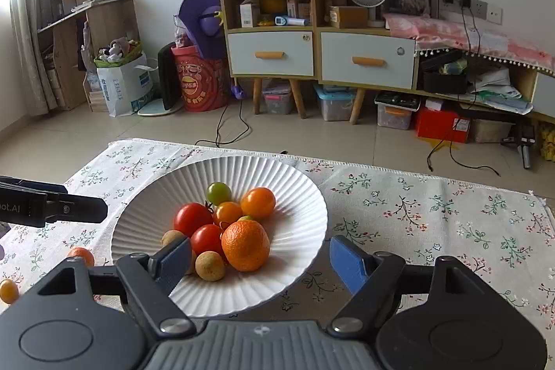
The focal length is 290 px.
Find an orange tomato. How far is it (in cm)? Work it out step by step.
Position in the image: (257, 204)
Endpoints: (245, 195), (272, 210)
Apparent span = sqrt((272 - 245)^2 + (210 - 195)^2) = 31 px
Actual span: about 3.0 cm
Distance from the camera = focal length * actual span / apparent span = 290 * 3.0 / 31 = 28.1 cm
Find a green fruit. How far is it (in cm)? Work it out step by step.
Position in the image: (218, 193)
Endpoints: (206, 197), (229, 188)
Apparent span = sqrt((229 - 206)^2 + (197 - 188)^2) = 25 px
Actual span: about 2.7 cm
Distance from the camera = focal length * actual span / apparent span = 290 * 2.7 / 25 = 31.3 cm
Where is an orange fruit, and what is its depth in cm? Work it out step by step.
Position in the image: (244, 239)
Endpoints: (235, 221), (256, 269)
Apparent span = sqrt((256 - 235)^2 + (269 - 221)^2) = 52 px
Actual span: about 4.2 cm
Distance from the camera = focal length * actual span / apparent span = 290 * 4.2 / 52 = 23.4 cm
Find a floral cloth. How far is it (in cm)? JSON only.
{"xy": [505, 234], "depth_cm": 24.1}
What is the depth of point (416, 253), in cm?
25.6
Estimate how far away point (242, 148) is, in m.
1.104
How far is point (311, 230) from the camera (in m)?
0.245
